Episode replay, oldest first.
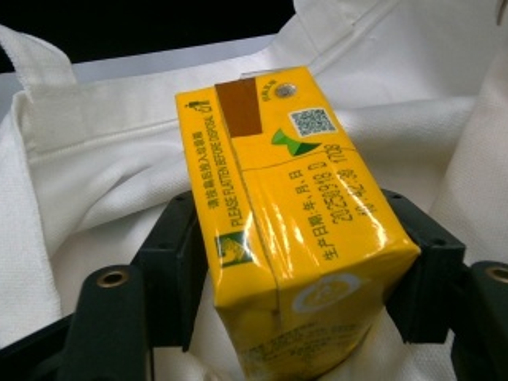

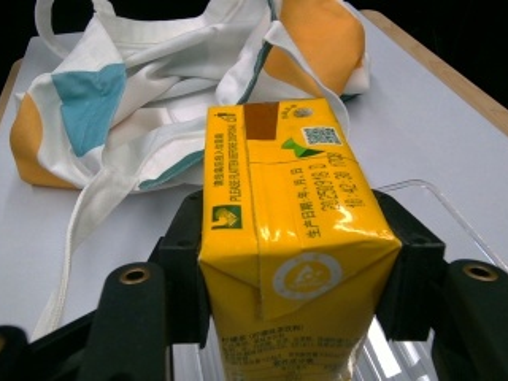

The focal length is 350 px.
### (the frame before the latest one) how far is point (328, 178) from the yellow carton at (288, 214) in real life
Somewhere around 1.2 centimetres.

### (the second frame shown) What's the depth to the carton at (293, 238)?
I'd say 6.3 centimetres.

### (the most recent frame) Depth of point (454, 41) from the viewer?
Maybe 138.9 centimetres.

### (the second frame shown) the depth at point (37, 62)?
45.6 centimetres.

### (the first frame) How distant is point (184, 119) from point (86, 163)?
The distance is about 9.8 centimetres.

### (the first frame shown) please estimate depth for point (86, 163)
The camera is 15.7 centimetres from point (86, 163).

